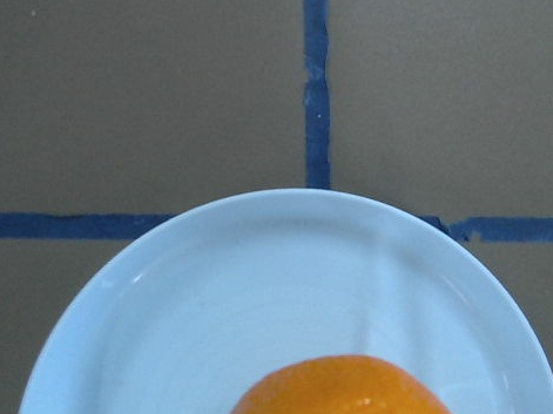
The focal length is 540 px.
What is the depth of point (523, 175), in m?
0.22
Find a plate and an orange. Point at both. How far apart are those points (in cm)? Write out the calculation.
Plate: at (210, 293), depth ≈ 20.3 cm
Orange: at (344, 405), depth ≈ 15.1 cm
Offset across the image ≈ 4.9 cm
Depth offset = 20.3 - 15.1 = 5.2 cm
Total distance = √(offset across the image² + depth offset²) = √(4.9² + 5.2²) = 7.1 cm
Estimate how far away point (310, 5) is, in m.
0.22
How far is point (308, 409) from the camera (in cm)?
15.0
